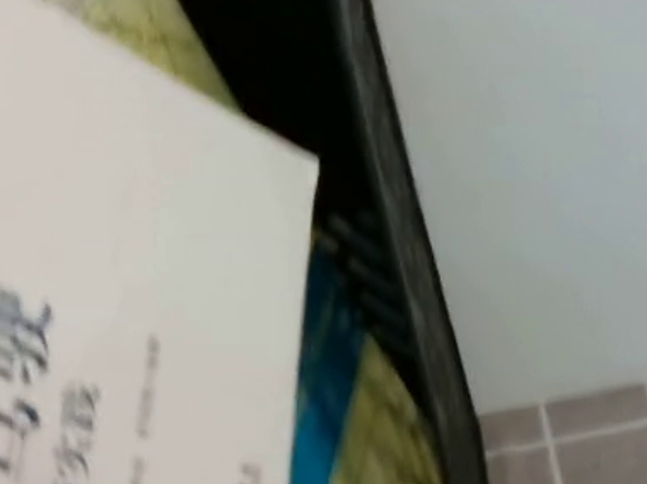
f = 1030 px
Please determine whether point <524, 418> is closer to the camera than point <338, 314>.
Nope.
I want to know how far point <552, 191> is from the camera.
About 40.2 cm.
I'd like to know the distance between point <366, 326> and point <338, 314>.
About 2.8 cm.
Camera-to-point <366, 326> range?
About 41.4 cm.
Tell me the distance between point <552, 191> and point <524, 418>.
About 13.2 cm.
